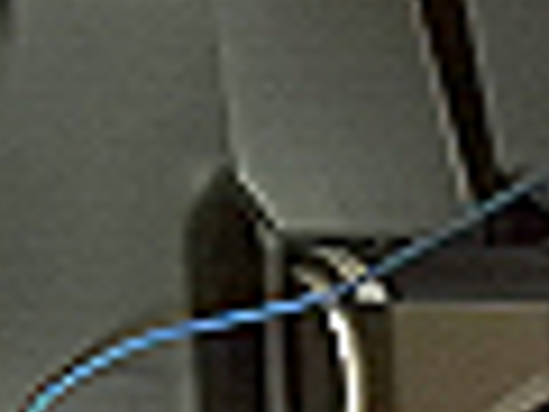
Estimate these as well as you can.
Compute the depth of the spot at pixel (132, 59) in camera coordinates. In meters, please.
about 0.469 m
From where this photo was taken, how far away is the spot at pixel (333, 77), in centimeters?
about 57.4 cm
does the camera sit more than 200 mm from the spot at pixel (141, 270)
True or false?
true
